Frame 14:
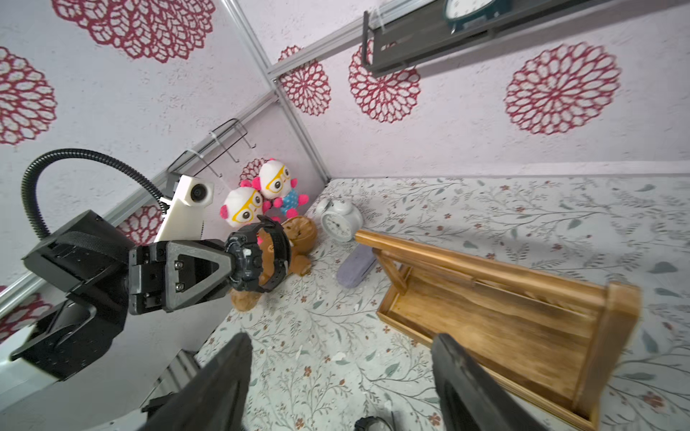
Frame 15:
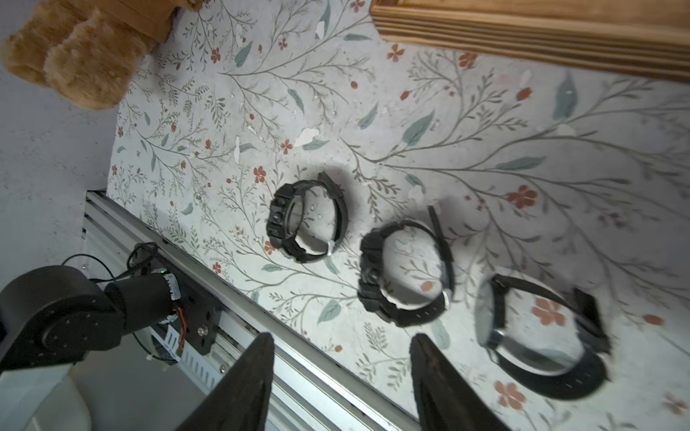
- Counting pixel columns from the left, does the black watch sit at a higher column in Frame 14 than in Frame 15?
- No
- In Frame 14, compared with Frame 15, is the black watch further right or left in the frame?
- Left
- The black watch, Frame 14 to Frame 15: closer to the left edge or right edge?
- Right edge
